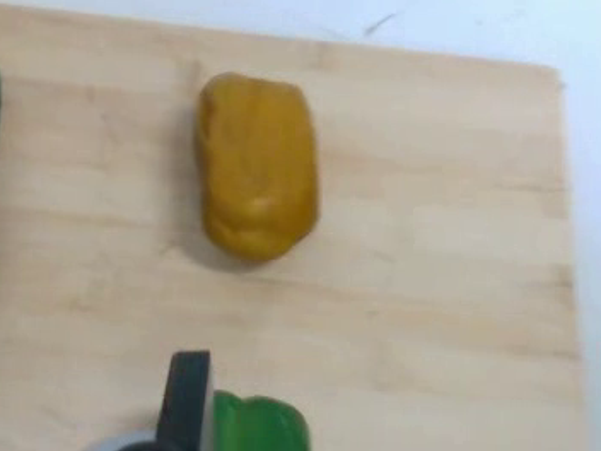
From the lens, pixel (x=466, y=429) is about 44.5 centimetres away.
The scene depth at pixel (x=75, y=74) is 51.3 centimetres.
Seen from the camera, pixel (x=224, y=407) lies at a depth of 37.9 centimetres.
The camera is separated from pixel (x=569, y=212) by 50.8 centimetres.
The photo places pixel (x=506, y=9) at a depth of 58.3 centimetres.
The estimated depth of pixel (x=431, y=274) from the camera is 48.1 centimetres.
